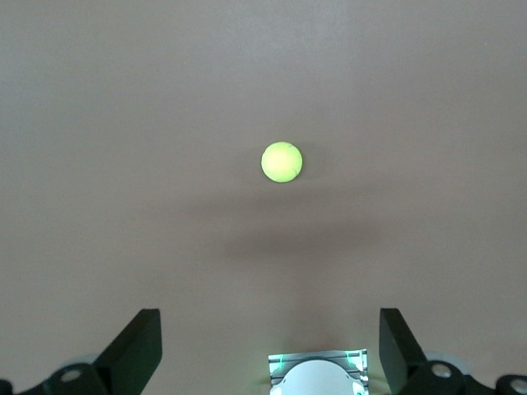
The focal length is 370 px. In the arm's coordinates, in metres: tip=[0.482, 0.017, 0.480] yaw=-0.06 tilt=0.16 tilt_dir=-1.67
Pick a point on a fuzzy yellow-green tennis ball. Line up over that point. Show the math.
Fuzzy yellow-green tennis ball: pixel (282, 158)
Where the gripper would land: (289, 144)
Offset right in the image ≈ -0.011 m
Offset up in the image ≈ -0.019 m
Image right, in the arm's axes = (cos(yaw), sin(yaw)) = (cos(-0.06), sin(-0.06)) = (0.998, -0.060)
Image up, in the arm's axes = (-sin(yaw), cos(yaw)) = (0.060, 0.998)
Move = offset right × image right + offset up × image up = -0.011 × (0.998, -0.060) + (-0.019) × (0.060, 0.998) = (-0.012, -0.018) m
Target = tip + move = (0.482, 0.017) + (-0.012, -0.018) = (0.470, -0.001) m
Distance to move = √((-0.012)² + (-0.018)²) = 0.022 m
Lined up to begin with (within 0.02 m)? 0.022 ≥ 0.02, so no
